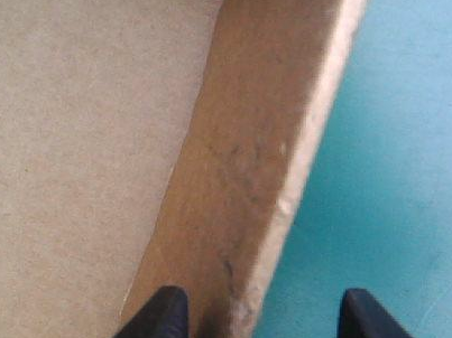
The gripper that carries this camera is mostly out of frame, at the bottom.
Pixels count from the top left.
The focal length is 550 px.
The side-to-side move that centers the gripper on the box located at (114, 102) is 5.3 cm to the left.
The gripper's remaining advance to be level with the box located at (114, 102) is 9.6 cm.
